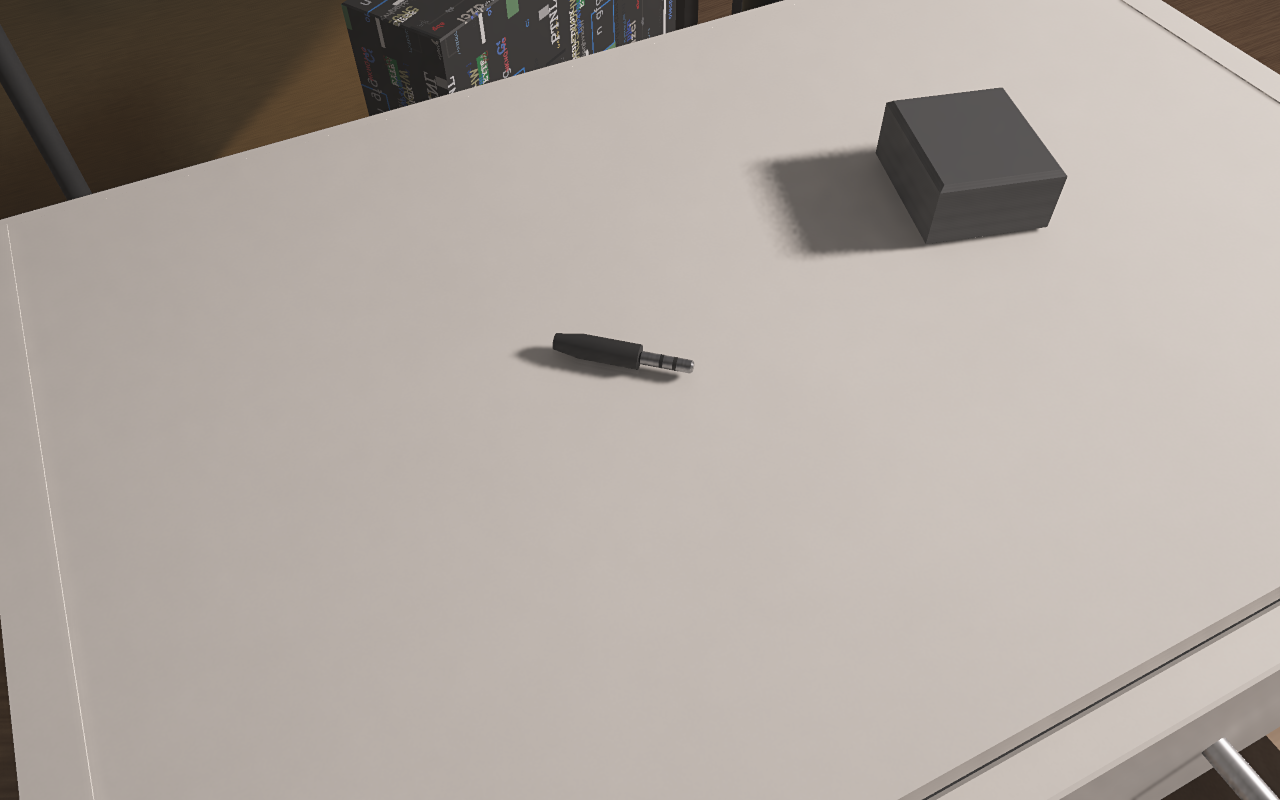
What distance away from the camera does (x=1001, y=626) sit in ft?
0.696

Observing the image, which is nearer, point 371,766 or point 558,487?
point 371,766

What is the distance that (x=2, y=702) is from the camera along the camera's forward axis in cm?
55.3

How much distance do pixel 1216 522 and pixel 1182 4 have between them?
287.2 cm

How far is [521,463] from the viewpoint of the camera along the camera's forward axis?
240mm

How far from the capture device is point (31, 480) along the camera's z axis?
0.777 feet

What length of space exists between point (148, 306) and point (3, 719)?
1.311 ft

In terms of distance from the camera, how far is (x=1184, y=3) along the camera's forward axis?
2590 mm

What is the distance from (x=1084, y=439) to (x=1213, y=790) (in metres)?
0.308

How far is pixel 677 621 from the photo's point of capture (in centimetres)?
21.3

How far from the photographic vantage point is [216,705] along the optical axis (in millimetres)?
202

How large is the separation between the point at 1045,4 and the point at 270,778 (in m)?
0.355

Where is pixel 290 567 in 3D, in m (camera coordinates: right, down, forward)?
(-0.077, 0.037, 0.222)

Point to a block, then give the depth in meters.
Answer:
(968, 165), 0.276 meters

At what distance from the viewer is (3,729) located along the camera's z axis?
544 mm

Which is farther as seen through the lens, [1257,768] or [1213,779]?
[1213,779]

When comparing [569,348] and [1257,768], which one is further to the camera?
[1257,768]

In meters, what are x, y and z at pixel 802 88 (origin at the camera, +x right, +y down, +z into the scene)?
(0.054, -0.104, 0.336)
